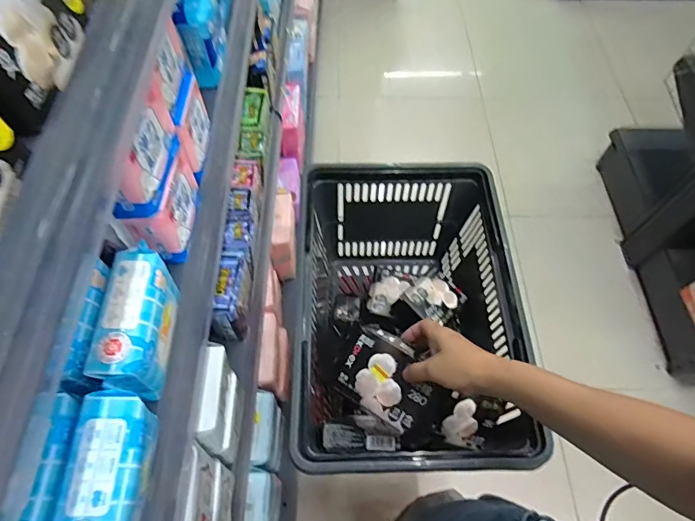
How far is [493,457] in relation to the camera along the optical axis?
1.754 feet

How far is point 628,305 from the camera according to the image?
1.298m

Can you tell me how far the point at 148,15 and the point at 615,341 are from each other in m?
1.383

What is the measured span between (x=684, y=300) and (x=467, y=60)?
1.342m

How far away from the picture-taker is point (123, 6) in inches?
13.32

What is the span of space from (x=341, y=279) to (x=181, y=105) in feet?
1.658

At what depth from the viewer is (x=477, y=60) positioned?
1.935m

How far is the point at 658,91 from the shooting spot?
1.533 m

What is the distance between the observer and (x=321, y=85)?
1683mm

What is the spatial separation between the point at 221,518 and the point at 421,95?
1649 millimetres

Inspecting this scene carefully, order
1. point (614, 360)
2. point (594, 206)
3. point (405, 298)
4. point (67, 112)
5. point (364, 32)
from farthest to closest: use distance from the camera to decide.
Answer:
point (364, 32) > point (594, 206) > point (614, 360) > point (405, 298) > point (67, 112)

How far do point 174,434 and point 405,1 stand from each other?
2.168 metres

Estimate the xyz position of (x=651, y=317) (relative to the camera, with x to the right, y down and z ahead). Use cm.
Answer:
(86.8, 16.2, 126.7)

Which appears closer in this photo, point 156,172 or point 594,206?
point 156,172

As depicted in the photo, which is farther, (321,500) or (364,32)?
(364,32)

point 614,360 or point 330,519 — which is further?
point 614,360

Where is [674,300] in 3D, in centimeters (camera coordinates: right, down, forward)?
(88.7, 11.0, 120.6)

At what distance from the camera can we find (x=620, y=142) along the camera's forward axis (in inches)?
56.30

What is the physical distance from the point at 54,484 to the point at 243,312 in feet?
1.525

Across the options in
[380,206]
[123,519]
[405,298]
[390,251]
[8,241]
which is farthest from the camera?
[390,251]

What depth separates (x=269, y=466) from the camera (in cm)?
85.4

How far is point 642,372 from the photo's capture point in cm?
123.0

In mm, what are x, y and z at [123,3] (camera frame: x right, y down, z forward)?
(-171, -196, 339)
